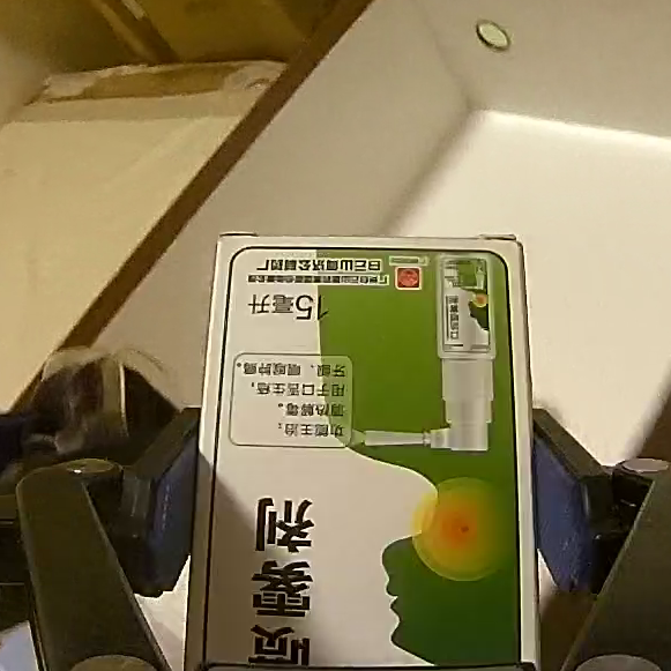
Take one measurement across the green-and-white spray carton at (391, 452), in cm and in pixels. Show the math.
Physical size ≈ 4.6 cm
Opposite edges: (200, 452), (529, 452)
Size in the image = 529 - 200 = 329 px
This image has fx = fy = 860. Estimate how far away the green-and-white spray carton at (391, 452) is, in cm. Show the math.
Distance = focal length · physical size / size in the image = 860 · 4.6 / 329 = 12.0 cm
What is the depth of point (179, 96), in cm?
130.1
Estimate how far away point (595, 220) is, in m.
0.413
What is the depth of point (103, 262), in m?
1.121
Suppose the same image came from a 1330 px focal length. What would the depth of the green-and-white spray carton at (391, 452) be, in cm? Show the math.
Distance = focal length · physical size / size in the image = 1330 · 4.6 / 329 = 18.6 cm
